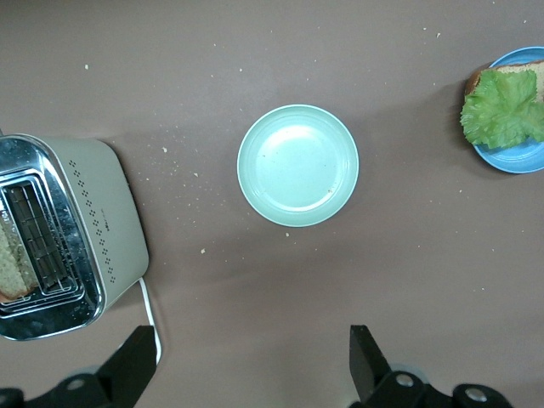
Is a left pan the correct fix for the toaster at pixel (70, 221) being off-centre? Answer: yes
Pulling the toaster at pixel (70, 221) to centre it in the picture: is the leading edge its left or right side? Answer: right
